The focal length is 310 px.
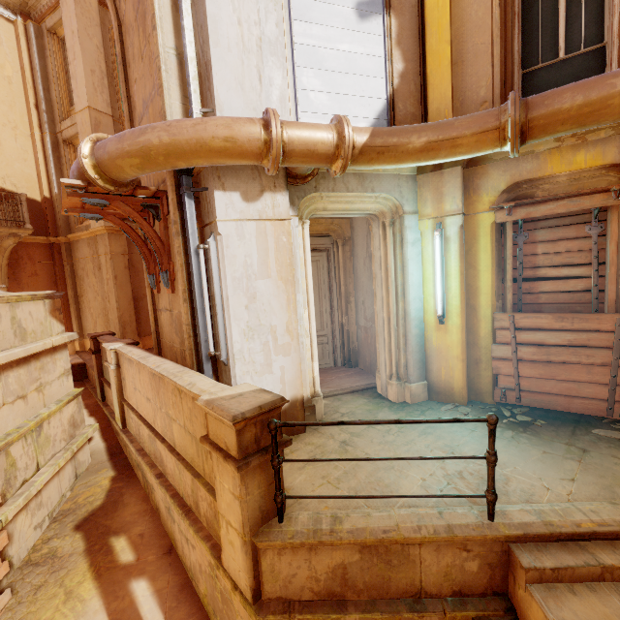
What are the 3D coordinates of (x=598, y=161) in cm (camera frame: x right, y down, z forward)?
(385, -199, 414)

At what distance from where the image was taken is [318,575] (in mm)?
2820

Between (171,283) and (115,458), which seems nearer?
(171,283)

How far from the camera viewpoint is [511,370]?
4.94 meters

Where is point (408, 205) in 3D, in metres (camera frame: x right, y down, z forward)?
(1.63, -1.73, 5.15)

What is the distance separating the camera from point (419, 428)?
455 cm

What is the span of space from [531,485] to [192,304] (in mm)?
4572

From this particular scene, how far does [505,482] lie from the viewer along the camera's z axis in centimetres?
330

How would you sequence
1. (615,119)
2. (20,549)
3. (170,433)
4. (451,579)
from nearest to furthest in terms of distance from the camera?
(451,579)
(615,119)
(170,433)
(20,549)

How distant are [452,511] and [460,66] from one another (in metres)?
6.15

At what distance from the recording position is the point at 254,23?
13.5 ft

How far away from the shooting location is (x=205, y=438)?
3.12 meters

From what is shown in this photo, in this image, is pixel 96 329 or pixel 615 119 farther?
pixel 96 329

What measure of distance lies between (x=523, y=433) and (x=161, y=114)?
6543mm

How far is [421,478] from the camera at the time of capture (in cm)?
347

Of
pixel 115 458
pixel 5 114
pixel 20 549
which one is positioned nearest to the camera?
pixel 20 549

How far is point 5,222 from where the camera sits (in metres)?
11.0

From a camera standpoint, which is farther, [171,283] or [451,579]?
[171,283]

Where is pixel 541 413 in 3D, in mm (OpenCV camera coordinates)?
(3543, 1582, 4754)

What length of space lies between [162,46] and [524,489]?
6.77 m

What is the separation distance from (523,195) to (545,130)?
133 cm

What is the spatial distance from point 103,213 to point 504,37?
23.1ft

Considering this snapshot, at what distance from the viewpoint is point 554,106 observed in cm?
347
